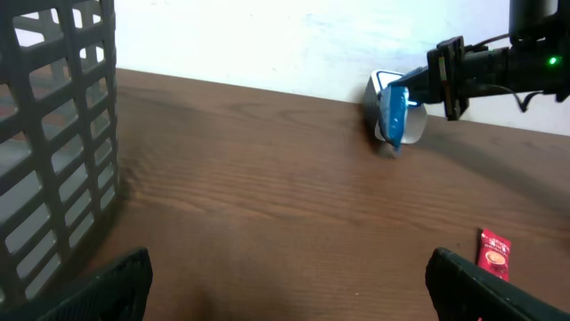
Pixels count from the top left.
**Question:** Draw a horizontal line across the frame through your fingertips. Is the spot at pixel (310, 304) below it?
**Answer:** Yes.

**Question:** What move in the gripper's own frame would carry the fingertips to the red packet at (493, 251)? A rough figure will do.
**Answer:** Using the gripper's own axes, the move from the fingertips to the red packet at (493, 251) is 0.24 meters to the right, 0.17 meters down and 0.18 meters forward.

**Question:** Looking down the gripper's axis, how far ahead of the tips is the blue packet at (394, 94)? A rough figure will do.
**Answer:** That'd be 0.35 meters.

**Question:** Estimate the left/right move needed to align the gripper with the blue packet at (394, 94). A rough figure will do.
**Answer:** For the blue packet at (394, 94): 0.16 meters to the right.

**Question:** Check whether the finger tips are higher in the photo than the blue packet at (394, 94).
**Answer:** No.

